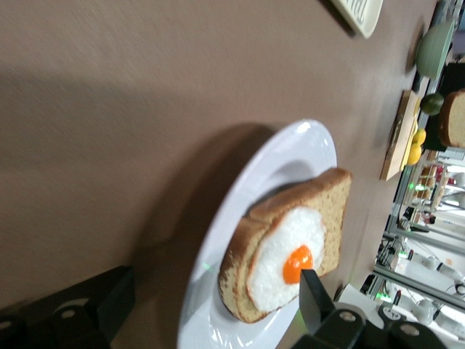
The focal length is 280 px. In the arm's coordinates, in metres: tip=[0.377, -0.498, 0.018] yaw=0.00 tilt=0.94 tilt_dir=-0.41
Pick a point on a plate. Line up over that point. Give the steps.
Plate: at (299, 153)
Going straight down, the gripper lands at: (181, 263)
Offset right in the image ≈ 0.092 m
Offset up in the image ≈ 0.055 m
Image right, in the arm's axes = (cos(yaw), sin(yaw)) = (cos(0.00), sin(0.00)) = (1.000, 0.000)
Image up, in the arm's axes = (-sin(yaw), cos(yaw)) = (0.000, 1.000)
Move = offset right × image right + offset up × image up = 0.092 × (1.000, 0.000) + 0.055 × (0.000, 1.000) = (0.092, 0.055) m
New position = tip + move = (0.377, -0.498) + (0.092, 0.055) = (0.469, -0.443) m
Length of the move = √(0.092² + 0.055²) = 0.107 m
Already lined up (within 0.02 m)? 0.107 ≥ 0.02, so no
